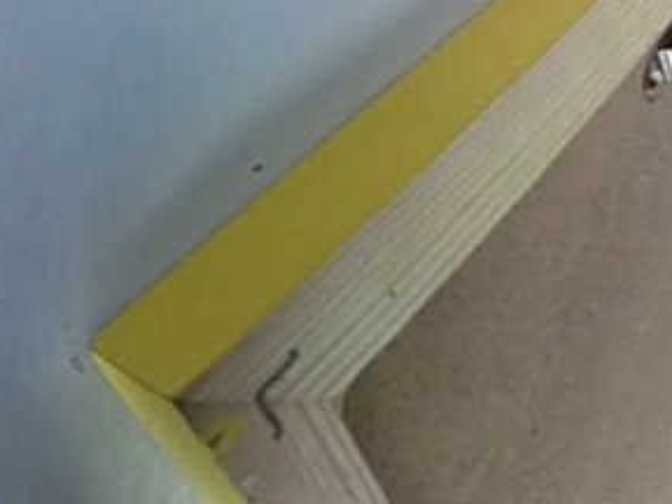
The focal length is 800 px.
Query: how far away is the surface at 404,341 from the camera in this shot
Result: around 10.8 cm
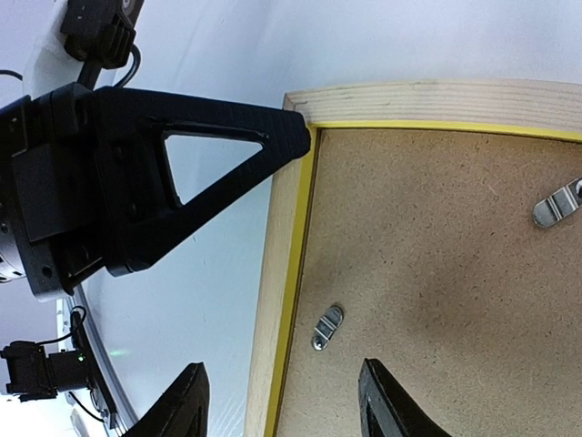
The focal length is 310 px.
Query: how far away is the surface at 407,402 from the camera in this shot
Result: around 6.6 cm
